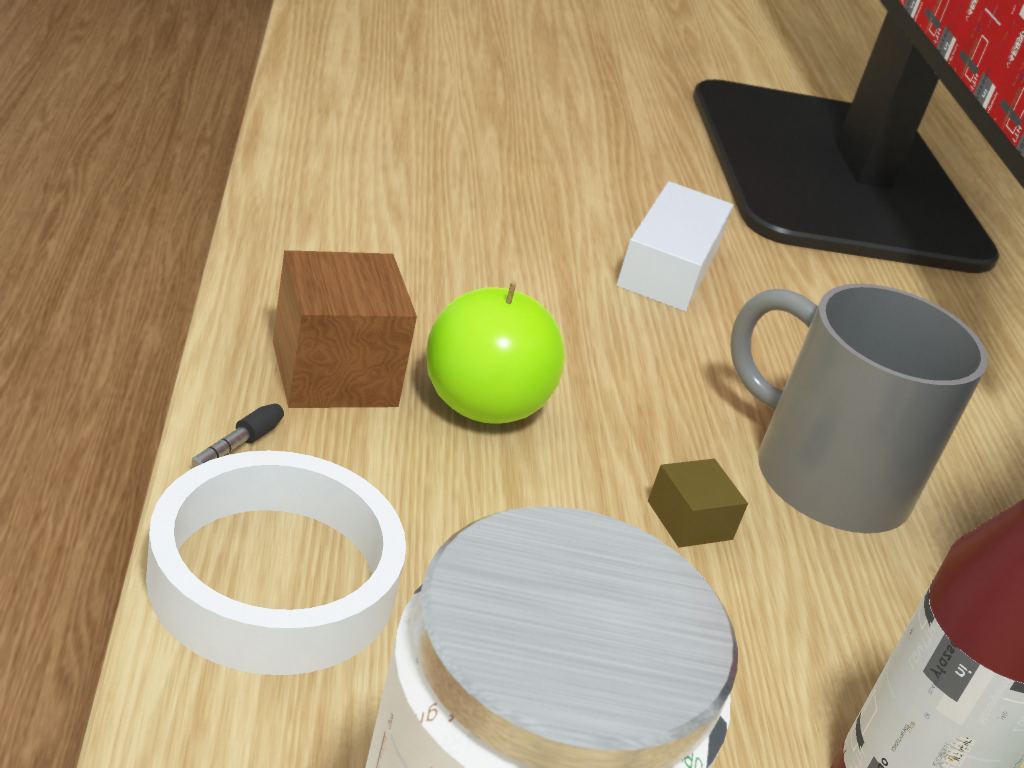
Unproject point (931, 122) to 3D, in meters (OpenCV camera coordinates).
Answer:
(0.321, -0.200, 1.027)

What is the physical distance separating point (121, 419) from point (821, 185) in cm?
122.2

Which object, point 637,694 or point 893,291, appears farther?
point 893,291

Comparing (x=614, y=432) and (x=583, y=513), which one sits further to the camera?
(x=614, y=432)

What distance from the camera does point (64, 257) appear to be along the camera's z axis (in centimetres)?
210.7

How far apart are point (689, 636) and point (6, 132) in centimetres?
229.8

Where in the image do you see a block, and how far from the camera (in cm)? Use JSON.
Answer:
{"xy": [674, 246], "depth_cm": 71.7}

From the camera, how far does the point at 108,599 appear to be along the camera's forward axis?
61.91 inches

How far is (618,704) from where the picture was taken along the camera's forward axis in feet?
1.041

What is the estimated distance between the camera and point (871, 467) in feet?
1.905

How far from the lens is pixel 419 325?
2.170 feet

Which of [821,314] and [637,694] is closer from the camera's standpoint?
[637,694]

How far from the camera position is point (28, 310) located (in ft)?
6.495

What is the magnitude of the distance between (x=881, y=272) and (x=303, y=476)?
0.430 meters

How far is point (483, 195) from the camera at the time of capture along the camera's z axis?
78.3 centimetres

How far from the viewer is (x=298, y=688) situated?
1.531ft

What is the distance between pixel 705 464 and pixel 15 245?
69.56 inches

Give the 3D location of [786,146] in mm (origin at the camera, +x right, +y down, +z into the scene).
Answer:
(185, -160, 907)
